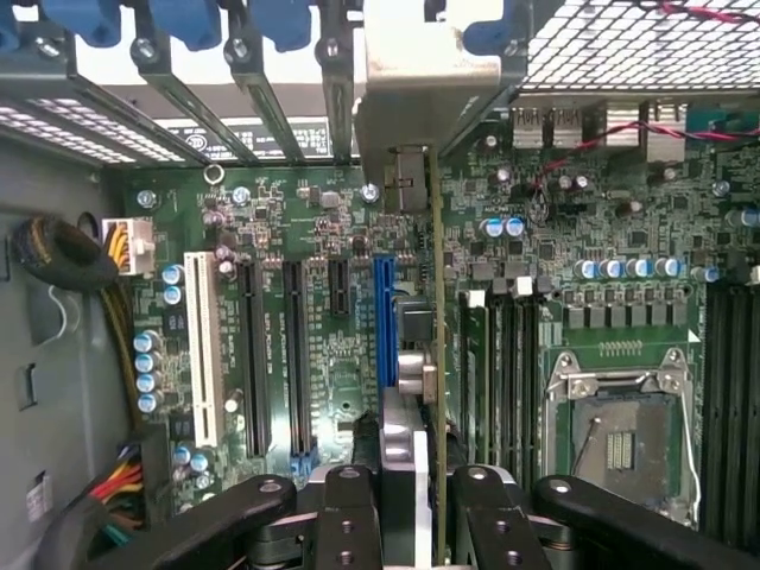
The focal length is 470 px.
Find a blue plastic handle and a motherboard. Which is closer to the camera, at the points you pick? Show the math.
Blue plastic handle: pixel (93, 20), depth ≈ 9.2 cm
Motherboard: pixel (283, 299), depth ≈ 21.5 cm
Comparison: 9.2 < 21.5
Closer: blue plastic handle
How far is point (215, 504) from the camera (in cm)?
9.1
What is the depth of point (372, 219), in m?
0.216
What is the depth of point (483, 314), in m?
0.207
